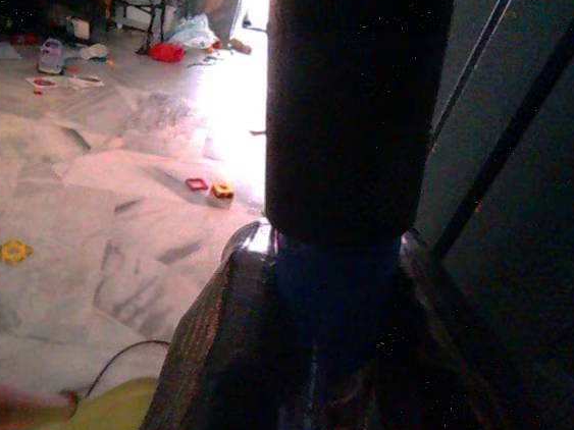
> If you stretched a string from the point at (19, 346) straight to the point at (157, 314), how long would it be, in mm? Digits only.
294
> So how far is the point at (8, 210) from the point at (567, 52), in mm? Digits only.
1332
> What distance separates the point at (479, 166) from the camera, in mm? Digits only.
401
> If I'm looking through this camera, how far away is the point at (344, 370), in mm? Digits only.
74
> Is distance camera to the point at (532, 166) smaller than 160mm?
no
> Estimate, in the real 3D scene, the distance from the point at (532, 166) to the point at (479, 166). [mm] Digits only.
44
